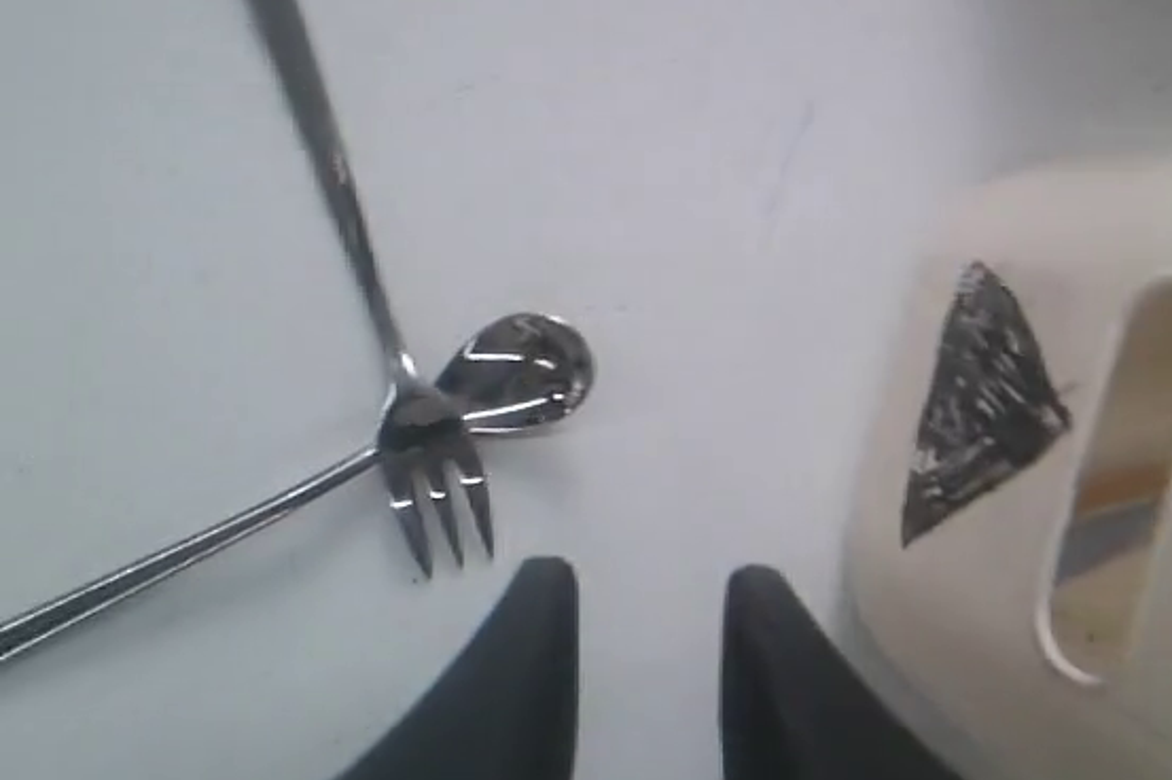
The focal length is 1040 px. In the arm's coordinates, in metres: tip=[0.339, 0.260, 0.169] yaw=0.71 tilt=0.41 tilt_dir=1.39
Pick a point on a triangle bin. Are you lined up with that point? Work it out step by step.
Triangle bin: pixel (997, 401)
Spot straight below the gripper: (468, 473)
Offset right in the picture ≈ 0.116 m
Offset up in the picture ≈ 0.023 m
Picture right, in the arm's axes = (cos(yaw), sin(yaw)) = (cos(0.71), sin(0.71)) = (0.758, 0.652)
Picture up, in the arm's axes = (-sin(yaw), cos(yaw)) = (-0.652, 0.758)
Move = offset right × picture right + offset up × picture up = 0.116 × (0.758, 0.652) + 0.023 × (-0.652, 0.758) = (0.073, 0.093) m
New position = tip + move = (0.339, 0.260) + (0.073, 0.093) = (0.412, 0.353) m
Distance to move = √(0.073² + 0.093²) = 0.118 m
Lined up (within 0.02 m)? 0.118 ≥ 0.02, so no
